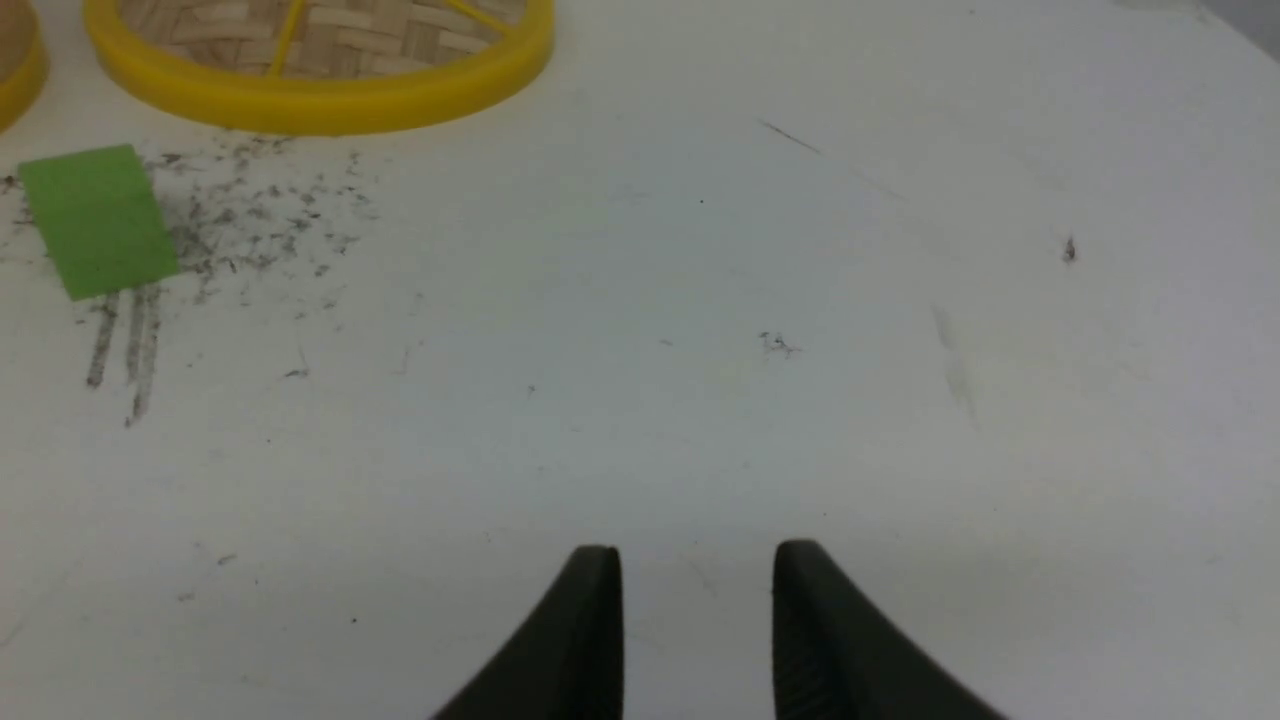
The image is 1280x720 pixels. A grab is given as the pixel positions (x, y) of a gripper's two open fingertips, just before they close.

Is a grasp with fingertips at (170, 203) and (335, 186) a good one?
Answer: No

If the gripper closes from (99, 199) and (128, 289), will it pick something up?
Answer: Yes

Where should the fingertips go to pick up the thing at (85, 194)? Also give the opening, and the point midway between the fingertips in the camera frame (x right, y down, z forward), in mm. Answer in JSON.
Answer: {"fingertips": [[13, 264], [200, 222]], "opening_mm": 58, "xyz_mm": [-187, -46, 310]}

